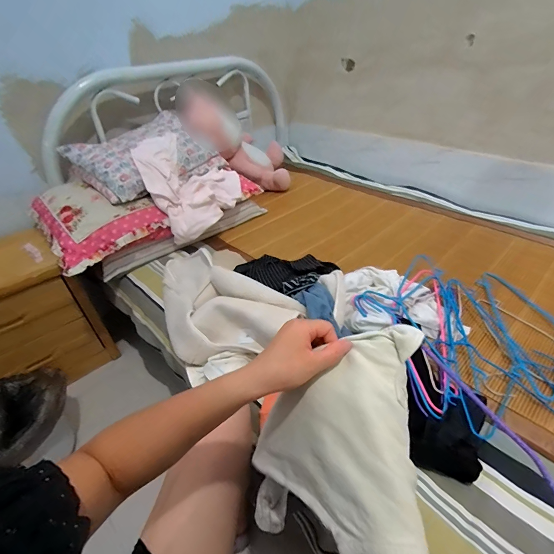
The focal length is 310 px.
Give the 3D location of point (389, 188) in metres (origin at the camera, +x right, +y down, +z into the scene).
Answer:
(0.574, -0.449, 1.596)

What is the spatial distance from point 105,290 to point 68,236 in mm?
267

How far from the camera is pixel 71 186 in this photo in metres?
1.118

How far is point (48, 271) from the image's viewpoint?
3.386 feet

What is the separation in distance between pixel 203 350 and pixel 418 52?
1424mm

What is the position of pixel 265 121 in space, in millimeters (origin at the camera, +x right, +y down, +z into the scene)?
(-64, -860, 1730)

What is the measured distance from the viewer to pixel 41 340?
3.699ft

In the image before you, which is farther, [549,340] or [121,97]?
[121,97]

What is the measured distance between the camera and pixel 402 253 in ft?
3.569

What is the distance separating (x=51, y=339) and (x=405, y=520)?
128.7 centimetres

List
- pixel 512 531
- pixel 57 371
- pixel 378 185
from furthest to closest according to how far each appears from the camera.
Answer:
pixel 378 185, pixel 57 371, pixel 512 531

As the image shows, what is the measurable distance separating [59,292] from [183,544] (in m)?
0.937

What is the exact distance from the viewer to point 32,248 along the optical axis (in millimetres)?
1132

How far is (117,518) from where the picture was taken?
57.7 centimetres

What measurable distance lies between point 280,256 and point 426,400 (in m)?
0.659

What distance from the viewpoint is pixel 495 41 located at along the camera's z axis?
3.693 ft

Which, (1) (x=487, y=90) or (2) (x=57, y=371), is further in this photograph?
(1) (x=487, y=90)

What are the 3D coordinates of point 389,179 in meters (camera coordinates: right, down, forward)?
(0.590, -0.510, 1.641)

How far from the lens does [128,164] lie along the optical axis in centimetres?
104.0

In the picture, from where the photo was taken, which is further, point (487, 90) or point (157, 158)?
point (487, 90)

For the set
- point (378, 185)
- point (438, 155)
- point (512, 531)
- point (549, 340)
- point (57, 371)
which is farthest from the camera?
point (378, 185)

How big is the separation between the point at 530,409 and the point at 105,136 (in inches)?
61.74

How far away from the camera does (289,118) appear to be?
5.925ft
